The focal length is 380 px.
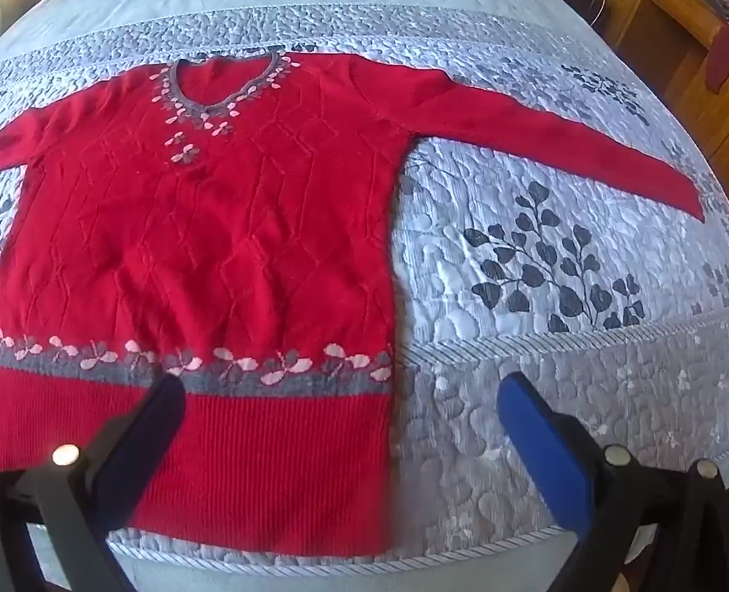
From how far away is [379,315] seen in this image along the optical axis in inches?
10.55

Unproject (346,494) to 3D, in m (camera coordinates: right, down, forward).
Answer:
(-0.010, 0.127, 0.218)

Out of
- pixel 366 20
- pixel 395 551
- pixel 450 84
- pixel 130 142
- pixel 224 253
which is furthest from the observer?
pixel 366 20

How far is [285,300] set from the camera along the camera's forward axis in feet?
0.885

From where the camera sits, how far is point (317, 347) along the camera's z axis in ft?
0.838

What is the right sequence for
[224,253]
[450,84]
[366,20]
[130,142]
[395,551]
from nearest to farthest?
[395,551] < [224,253] < [130,142] < [450,84] < [366,20]

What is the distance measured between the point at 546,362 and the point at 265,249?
241 mm

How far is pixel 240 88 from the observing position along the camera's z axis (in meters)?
0.402

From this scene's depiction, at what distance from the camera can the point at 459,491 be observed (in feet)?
0.761

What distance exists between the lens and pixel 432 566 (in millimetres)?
210

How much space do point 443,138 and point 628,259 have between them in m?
0.237

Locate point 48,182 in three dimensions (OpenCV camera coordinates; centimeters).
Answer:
(-35.9, -12.4, 30.2)

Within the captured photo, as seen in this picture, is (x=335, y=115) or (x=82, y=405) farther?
(x=335, y=115)

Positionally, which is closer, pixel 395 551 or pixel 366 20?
pixel 395 551

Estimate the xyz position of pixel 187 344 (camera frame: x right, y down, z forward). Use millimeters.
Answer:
(-126, 36, 249)

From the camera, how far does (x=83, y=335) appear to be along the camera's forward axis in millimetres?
238

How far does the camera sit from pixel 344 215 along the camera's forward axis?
314 millimetres

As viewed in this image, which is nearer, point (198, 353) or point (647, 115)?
point (198, 353)

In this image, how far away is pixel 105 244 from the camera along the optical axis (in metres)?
0.281

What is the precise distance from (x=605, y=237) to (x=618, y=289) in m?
0.059

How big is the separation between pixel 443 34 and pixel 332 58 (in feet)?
0.705

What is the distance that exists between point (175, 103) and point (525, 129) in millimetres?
432

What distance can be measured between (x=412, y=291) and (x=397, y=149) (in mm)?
153
